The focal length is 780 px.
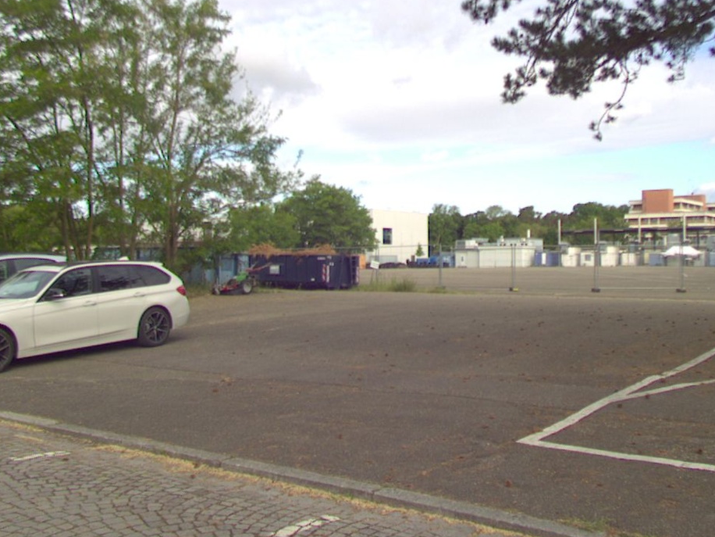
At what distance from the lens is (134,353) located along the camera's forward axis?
1255cm

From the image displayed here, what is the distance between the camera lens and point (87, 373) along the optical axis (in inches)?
422

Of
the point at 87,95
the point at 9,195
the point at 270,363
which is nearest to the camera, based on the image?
the point at 270,363

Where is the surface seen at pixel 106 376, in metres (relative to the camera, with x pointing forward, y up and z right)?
(10.40, -1.39, -3.34)

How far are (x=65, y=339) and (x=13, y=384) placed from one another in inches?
61.9

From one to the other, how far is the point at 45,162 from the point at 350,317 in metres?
8.81

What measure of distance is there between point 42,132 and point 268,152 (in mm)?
6809

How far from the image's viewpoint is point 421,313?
18.2m

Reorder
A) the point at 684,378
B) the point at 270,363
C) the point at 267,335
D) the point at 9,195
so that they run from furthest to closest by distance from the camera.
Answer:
the point at 9,195 > the point at 267,335 > the point at 270,363 > the point at 684,378

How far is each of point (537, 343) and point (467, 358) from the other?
1.69 meters

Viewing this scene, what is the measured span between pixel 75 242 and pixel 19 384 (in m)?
13.8

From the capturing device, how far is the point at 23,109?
19.9m

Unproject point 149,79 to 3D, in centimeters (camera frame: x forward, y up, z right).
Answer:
(2245, 534, -605)

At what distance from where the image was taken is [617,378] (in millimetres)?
8954

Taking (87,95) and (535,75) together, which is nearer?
(535,75)

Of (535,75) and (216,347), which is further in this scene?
(216,347)

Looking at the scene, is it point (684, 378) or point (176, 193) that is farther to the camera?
point (176, 193)

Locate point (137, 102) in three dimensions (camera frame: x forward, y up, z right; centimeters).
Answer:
(2010, 419, -571)

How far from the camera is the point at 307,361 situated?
11.2m

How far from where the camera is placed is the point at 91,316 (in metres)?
11.9

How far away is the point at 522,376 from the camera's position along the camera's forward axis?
939 centimetres

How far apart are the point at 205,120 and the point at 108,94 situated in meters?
4.76

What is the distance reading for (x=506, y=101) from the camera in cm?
1110
